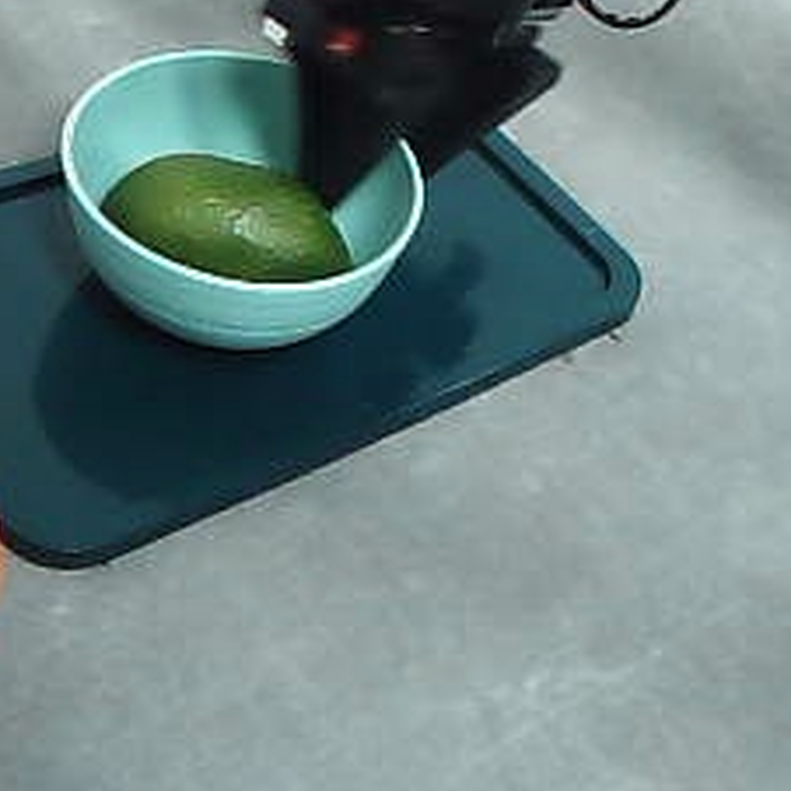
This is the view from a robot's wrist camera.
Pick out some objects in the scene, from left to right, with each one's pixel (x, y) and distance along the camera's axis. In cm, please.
mint green bowl: [190, 99]; 55.3 cm
green avocado: [218, 215]; 51.5 cm

